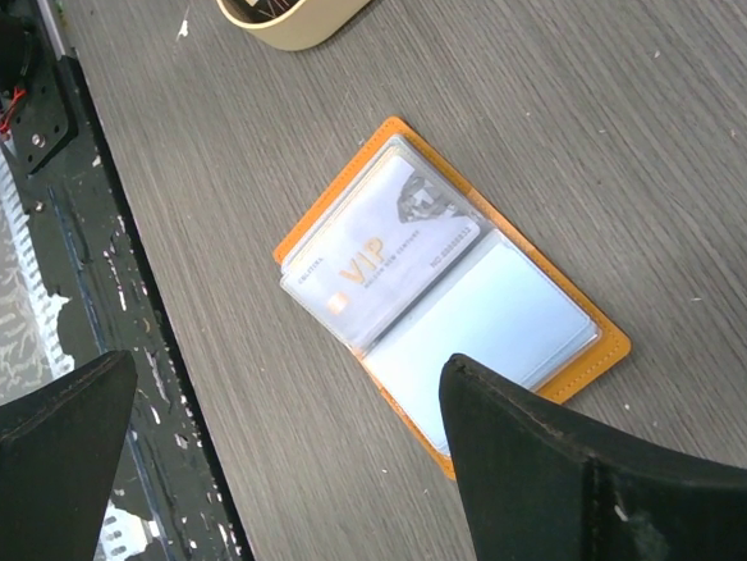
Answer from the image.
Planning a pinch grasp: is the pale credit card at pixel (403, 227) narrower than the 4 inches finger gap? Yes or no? Yes
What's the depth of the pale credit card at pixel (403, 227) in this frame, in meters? 0.265 meters
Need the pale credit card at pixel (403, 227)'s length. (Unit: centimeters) 9.2 centimeters
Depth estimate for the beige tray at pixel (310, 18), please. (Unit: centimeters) 29.5 centimeters
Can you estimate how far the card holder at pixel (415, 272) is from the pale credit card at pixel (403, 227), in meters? 0.022 meters
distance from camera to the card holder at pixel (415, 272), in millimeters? 267 millimeters
